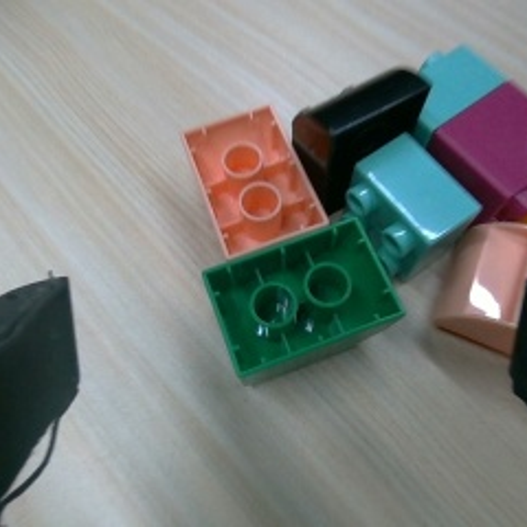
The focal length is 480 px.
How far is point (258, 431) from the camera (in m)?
0.141
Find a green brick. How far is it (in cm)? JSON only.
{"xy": [301, 295], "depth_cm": 13.3}
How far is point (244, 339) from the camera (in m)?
0.130
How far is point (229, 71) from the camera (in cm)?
19.3
